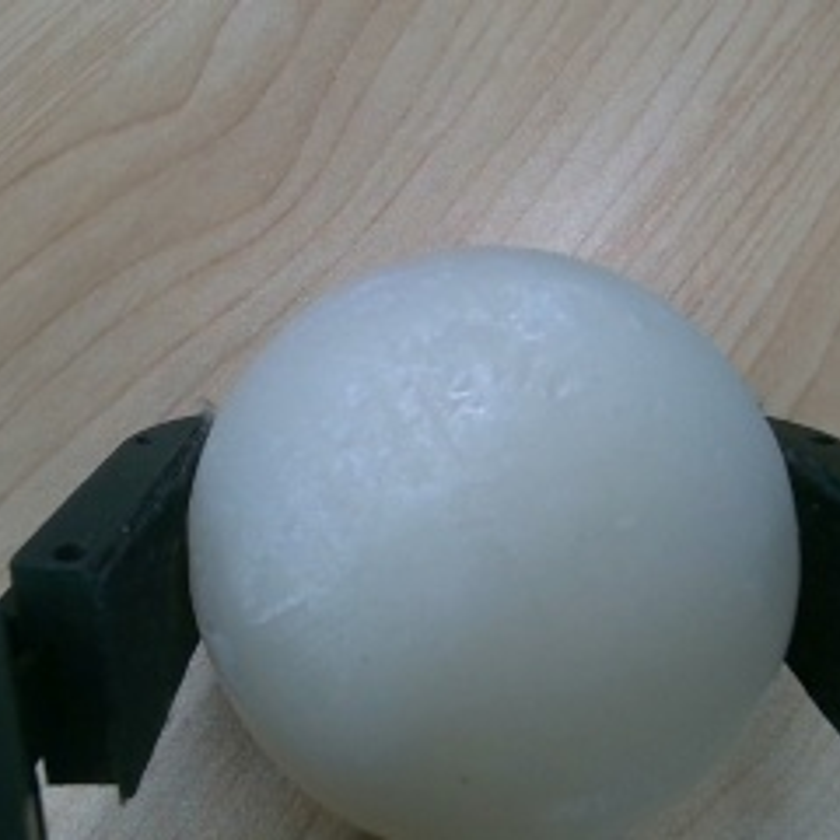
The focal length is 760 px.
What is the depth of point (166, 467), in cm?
8.2
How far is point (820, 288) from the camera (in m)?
0.117
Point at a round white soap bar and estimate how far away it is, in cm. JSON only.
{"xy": [498, 544], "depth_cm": 6.6}
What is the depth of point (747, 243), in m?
0.120
